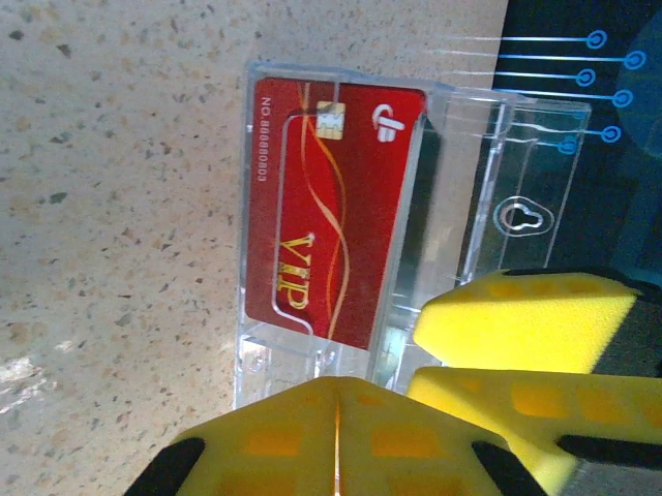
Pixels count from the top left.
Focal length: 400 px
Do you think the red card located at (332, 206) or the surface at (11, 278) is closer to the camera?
the surface at (11, 278)
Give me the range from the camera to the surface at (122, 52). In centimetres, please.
9.3 centimetres
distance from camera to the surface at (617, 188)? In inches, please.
17.7 inches
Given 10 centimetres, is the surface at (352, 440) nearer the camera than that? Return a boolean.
true
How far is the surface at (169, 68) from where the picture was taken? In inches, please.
4.1 inches
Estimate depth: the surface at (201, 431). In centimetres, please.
6.5 centimetres
